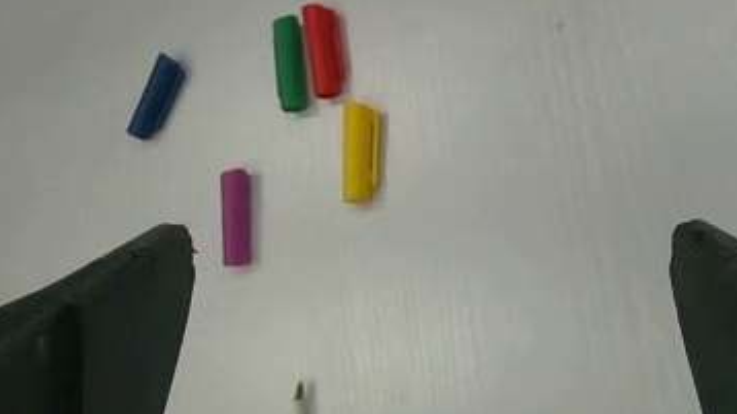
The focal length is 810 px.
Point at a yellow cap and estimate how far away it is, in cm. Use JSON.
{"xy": [361, 120], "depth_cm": 33.0}
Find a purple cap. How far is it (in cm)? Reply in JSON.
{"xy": [237, 184], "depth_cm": 35.3}
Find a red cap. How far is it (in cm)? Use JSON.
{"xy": [324, 38], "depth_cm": 34.5}
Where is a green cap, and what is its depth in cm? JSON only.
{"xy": [291, 71], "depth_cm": 35.1}
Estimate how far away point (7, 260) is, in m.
0.419
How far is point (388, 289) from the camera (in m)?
0.321
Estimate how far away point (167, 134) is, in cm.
38.5
